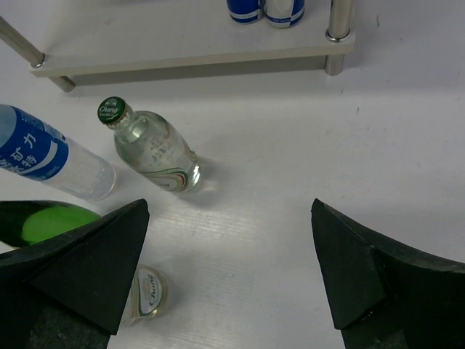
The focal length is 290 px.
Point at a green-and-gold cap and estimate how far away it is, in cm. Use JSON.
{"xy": [112, 109], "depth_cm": 24.7}
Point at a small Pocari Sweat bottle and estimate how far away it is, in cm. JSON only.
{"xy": [36, 152], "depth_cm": 29.8}
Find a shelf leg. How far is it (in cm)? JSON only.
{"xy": [33, 54], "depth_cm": 43.9}
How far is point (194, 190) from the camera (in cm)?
39.0
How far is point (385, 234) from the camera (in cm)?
32.1
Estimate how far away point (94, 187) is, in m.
0.391
